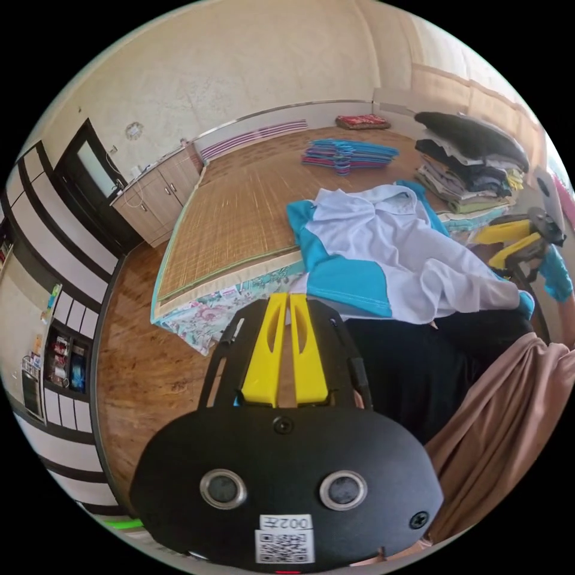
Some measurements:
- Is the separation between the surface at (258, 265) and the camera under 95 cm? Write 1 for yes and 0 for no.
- 1
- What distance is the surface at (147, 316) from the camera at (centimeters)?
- Looks like 118.9 cm.
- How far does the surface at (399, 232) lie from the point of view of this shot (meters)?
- 0.390 m from the camera.
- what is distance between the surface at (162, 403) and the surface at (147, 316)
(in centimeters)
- Around 79.3 cm, point to point.
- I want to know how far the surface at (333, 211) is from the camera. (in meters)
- About 0.440 m.
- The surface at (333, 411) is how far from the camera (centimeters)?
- 4.9 cm.
